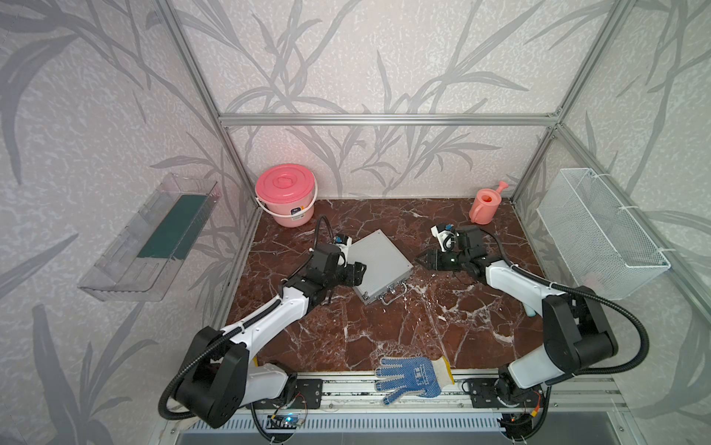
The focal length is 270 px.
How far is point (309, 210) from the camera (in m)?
1.058
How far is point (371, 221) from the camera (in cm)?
115.6
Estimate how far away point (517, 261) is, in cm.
103.1
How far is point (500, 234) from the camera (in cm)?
111.2
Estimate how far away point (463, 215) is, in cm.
117.9
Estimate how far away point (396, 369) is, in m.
0.784
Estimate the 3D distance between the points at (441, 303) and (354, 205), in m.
0.553
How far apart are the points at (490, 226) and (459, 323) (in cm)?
45.6
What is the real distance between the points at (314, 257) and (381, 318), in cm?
36.4
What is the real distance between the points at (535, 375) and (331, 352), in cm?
53.4
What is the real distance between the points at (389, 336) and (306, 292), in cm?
38.3
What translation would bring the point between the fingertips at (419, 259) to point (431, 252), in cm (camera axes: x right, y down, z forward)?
2.3, -3.0, -8.4
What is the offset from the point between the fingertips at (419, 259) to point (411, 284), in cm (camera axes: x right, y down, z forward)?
-1.4, 10.2, 7.2
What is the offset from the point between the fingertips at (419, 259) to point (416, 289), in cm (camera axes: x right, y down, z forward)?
0.2, 11.6, 6.0
